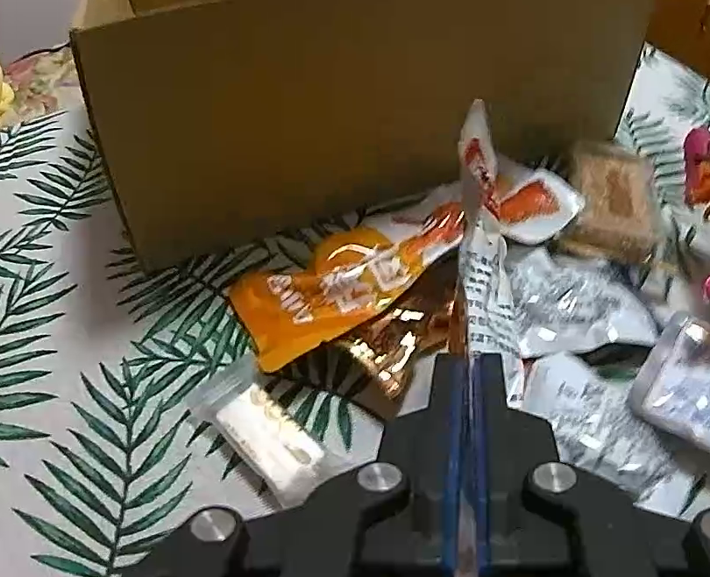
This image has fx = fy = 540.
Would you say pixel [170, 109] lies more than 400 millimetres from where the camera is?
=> no
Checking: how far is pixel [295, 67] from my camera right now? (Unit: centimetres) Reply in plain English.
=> Pixel [295, 67] sits 20.2 centimetres from the camera.
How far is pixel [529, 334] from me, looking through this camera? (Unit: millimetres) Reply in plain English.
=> In camera coordinates, pixel [529, 334] has a depth of 202 millimetres.
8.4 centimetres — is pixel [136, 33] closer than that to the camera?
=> no
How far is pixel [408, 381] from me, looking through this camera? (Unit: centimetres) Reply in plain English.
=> The distance from the camera to pixel [408, 381] is 19.8 centimetres.
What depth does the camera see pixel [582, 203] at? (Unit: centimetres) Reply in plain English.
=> The depth of pixel [582, 203] is 24.1 centimetres.
